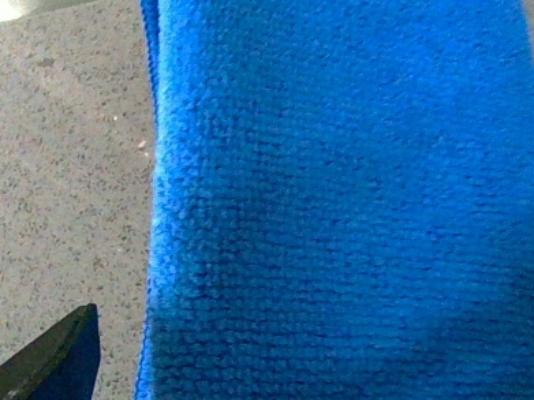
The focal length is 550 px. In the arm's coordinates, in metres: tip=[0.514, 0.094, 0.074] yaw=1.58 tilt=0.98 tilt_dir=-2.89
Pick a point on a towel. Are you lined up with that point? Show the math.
Towel: at (347, 220)
Spot straight below the gripper: (311, 328)
Error right in the picture ~ 0.007 m
Error up in the picture ~ 0.022 m
Picture right, in the arm's axes = (cos(yaw), sin(yaw)) = (cos(1.58), sin(1.58)) = (-0.009, 1.000)
Picture up, in the arm's axes = (-sin(yaw), cos(yaw)) = (-1.000, -0.009)
Move = error right * picture right + error up * picture up = 0.007 * (-0.009, 1.000) + 0.022 * (-1.000, -0.009) = (-0.022, 0.007) m
Goal = tip + move = (0.514, 0.094) + (-0.022, 0.007) = (0.492, 0.101) m
Distance to move = sqrt((-0.022)**2 + 0.007**2) = 0.023 m
Lined up (within 0.02 m)? 0.023 >= 0.02, so no
